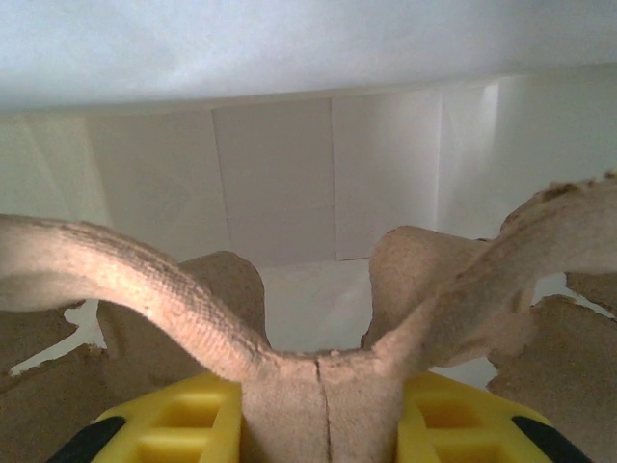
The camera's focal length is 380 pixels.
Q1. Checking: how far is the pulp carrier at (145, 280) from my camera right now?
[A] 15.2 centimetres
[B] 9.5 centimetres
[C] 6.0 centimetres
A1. [C] 6.0 centimetres

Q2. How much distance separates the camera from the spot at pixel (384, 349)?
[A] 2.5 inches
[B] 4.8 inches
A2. [A] 2.5 inches

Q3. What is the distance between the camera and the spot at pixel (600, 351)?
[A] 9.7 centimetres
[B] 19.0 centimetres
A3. [A] 9.7 centimetres

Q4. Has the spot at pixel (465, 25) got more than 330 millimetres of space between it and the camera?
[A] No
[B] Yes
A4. [A] No

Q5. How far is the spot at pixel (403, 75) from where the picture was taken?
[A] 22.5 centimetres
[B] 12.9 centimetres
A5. [A] 22.5 centimetres

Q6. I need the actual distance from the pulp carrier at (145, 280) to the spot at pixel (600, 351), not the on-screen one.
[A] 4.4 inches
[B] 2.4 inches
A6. [A] 4.4 inches

